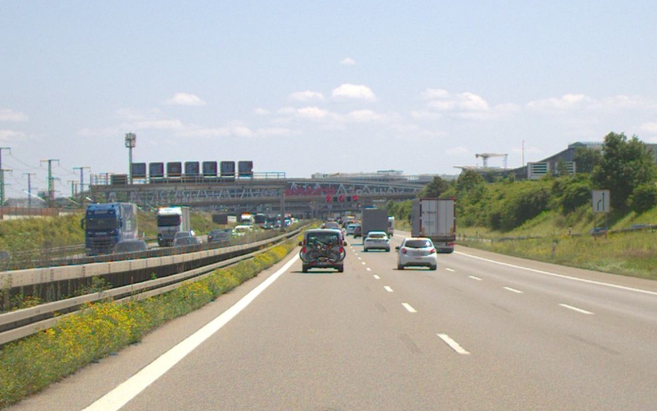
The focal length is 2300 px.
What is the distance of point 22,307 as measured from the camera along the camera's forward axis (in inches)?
1053

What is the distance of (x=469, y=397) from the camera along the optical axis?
21.7 meters

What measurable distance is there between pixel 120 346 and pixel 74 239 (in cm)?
499

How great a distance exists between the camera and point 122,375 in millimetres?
24647

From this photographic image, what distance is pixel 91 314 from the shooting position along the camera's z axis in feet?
91.0

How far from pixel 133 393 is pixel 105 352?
463cm

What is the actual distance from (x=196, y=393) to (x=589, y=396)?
379 cm

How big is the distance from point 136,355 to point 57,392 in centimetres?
679

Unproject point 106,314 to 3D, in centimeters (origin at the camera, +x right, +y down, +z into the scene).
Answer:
(-272, 133, 2827)

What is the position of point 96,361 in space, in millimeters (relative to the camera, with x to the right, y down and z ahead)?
(-2591, 1731, 25709)

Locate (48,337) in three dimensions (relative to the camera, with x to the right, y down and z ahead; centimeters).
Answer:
(-301, 141, 2476)

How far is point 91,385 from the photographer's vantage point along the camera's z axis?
2327 cm

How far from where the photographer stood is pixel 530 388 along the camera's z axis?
76.3ft

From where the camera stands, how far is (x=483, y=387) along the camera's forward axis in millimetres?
23242

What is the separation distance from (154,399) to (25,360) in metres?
1.23

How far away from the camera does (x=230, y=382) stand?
23694 mm

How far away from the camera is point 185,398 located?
2136 cm

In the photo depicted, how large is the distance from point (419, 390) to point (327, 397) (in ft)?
4.78
